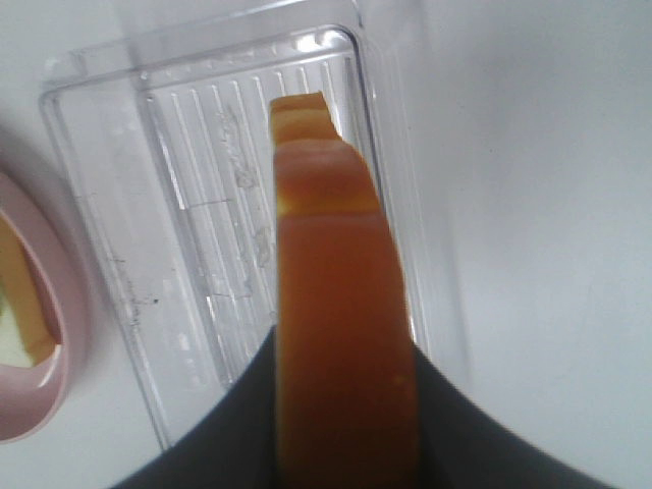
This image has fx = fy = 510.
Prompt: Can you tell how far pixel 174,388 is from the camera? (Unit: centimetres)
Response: around 31.2 cm

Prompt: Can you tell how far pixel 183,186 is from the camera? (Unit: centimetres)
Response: around 26.1 cm

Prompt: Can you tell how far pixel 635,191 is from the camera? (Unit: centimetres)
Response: around 20.5 cm

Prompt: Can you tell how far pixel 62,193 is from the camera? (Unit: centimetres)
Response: around 28.3 cm

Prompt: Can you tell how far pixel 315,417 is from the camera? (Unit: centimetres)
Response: around 6.6 cm

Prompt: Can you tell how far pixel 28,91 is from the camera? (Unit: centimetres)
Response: around 26.5 cm

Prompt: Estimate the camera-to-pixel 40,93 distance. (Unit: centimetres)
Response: around 26.4 cm

